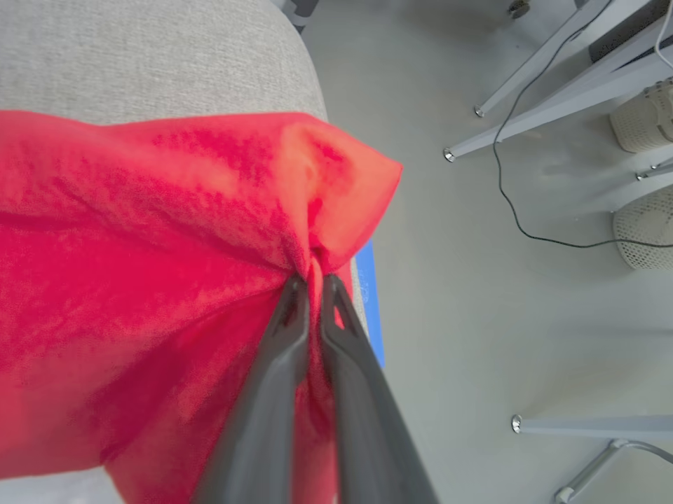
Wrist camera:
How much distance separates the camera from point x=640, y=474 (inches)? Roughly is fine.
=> 39 in
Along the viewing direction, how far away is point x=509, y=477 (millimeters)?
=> 849 mm
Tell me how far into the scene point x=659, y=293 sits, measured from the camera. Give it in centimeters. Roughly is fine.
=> 130 cm
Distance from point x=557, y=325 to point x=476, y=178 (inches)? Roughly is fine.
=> 20 in
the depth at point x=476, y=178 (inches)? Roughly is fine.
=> 41 in
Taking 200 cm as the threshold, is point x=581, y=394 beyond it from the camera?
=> no
